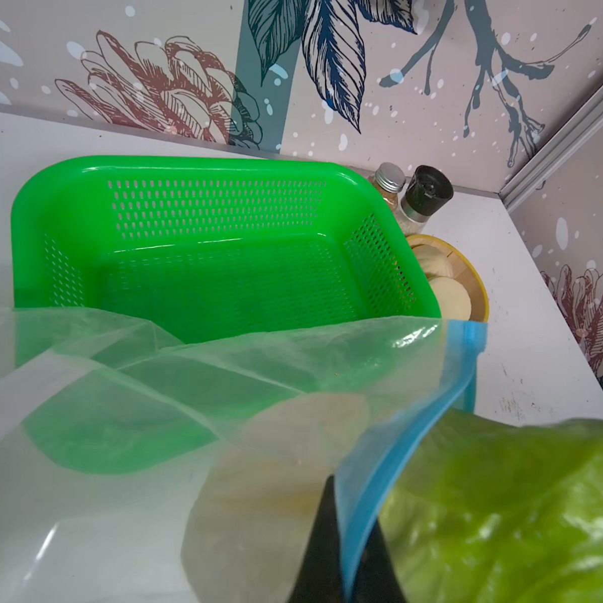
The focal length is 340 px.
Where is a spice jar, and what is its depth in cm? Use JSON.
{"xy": [430, 189], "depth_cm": 46.7}
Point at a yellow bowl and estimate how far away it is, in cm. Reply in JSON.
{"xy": [481, 300], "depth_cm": 49.8}
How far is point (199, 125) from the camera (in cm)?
53.4
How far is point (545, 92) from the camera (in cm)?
66.6
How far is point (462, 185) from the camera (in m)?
0.81
